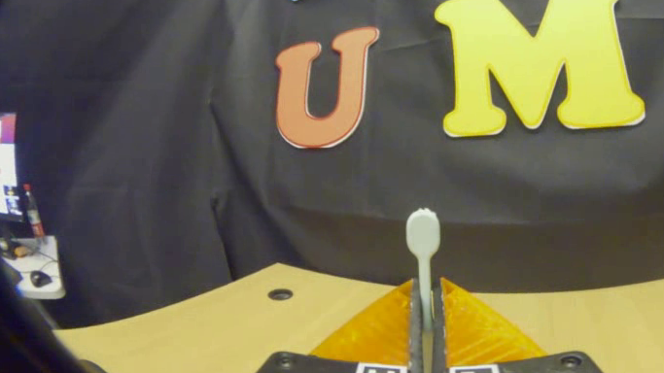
quick q: the point at [512, 243] under 200 mm from the cam? Return a boolean.
Answer:
false
Taking the point at [648, 300] as the reference, how far behind it is the point at [260, 295] in depth in millimeters? A rough figure will do.
Answer:
379 mm
How far does the camera sit from the point at [235, 98] in millimeters? A rough figure will do.
Answer:
922 mm
depth from camera for the point at [581, 6]
Report lengths in millimeters. A rough figure will do.
Answer:
331 mm
What's the distance to the point at [642, 304] from the camera position in millimeters? A rough figure will do.
Answer:
296 mm
